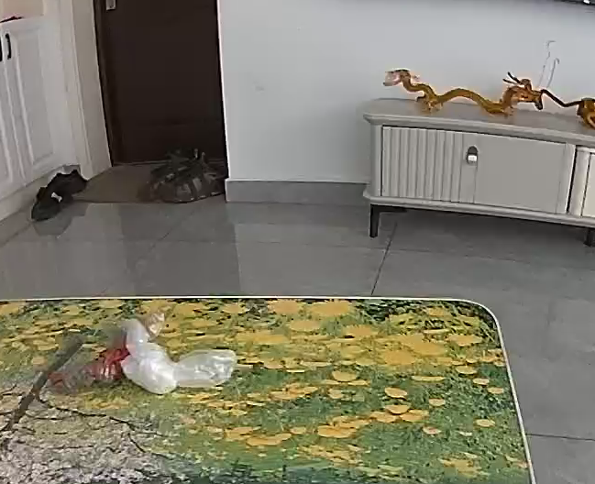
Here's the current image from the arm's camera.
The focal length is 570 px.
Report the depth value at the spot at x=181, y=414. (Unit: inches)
approximately 15.5 inches
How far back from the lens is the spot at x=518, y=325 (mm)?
approximately 1311 millimeters
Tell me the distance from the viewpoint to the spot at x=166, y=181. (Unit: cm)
approximately 233.4 centimeters
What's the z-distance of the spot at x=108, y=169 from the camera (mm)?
approximately 3001 millimeters
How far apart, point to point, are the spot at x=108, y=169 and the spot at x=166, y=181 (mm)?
approximately 846 millimeters
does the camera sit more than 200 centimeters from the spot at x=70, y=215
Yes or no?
yes
